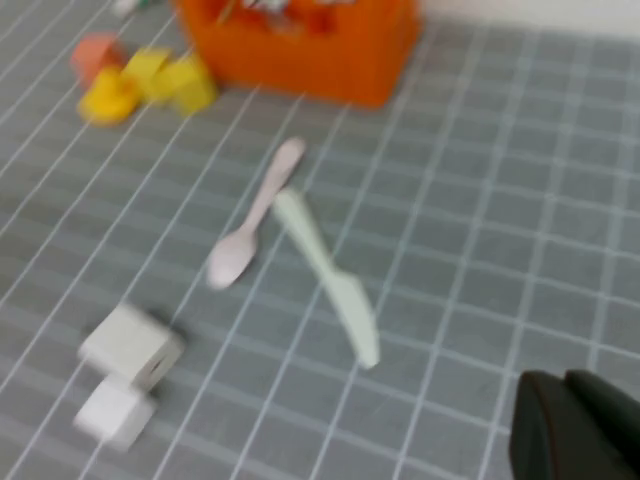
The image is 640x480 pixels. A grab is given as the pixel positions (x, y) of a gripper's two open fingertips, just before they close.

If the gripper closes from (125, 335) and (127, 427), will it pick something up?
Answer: No

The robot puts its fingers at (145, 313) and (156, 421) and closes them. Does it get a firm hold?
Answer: Yes

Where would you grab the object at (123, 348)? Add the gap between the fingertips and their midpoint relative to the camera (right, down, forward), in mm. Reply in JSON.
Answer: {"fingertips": [[88, 361], [166, 397]], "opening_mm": 72, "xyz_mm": [-134, 88, 431]}

